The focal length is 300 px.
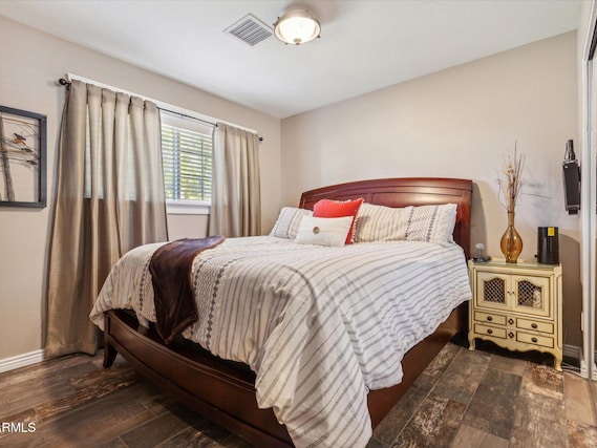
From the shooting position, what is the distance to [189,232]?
3.13 m

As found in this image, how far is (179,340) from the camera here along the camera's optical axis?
4.96ft

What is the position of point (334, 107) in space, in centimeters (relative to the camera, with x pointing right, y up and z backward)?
(43, 141, -364)

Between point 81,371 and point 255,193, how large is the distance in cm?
234

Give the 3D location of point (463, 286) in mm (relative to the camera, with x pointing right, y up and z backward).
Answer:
(1186, -454, -2174)

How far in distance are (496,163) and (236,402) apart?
2.67m

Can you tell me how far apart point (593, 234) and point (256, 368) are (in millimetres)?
1877

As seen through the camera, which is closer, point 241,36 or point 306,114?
point 241,36

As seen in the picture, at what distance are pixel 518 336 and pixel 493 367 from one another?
32cm

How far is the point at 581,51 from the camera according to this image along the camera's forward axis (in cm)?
196

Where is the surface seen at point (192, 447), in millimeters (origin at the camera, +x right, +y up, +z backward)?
(-460, -968, -1294)

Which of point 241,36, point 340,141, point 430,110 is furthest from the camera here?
point 340,141

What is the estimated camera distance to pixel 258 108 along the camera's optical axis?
3.79 metres

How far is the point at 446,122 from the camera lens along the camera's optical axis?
9.28ft

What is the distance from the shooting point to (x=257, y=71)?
9.34ft

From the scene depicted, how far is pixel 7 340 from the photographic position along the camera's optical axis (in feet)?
6.74

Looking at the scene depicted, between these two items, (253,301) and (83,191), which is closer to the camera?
(253,301)

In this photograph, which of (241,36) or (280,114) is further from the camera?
(280,114)

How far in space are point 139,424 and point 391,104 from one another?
10.9 feet

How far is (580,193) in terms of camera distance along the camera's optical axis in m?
1.97

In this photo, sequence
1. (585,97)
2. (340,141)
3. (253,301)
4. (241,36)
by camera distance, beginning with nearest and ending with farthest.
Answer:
(253,301) < (585,97) < (241,36) < (340,141)

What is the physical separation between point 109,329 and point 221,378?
1225 millimetres

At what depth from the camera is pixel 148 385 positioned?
5.93ft
